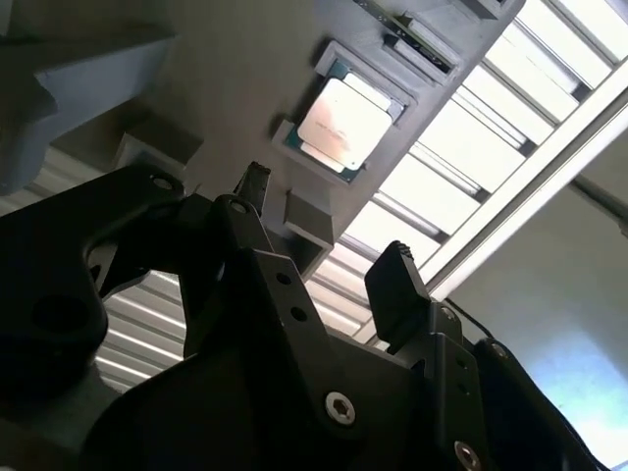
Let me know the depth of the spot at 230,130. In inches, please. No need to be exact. approximately 9 inches
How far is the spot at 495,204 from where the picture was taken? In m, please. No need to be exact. approximately 0.26 metres
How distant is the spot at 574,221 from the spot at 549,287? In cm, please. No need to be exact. approximately 28 centimetres
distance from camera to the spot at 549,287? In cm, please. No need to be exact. approximately 137 centimetres
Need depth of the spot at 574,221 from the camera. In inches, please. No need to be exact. approximately 48 inches
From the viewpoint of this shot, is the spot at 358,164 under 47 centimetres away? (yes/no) yes
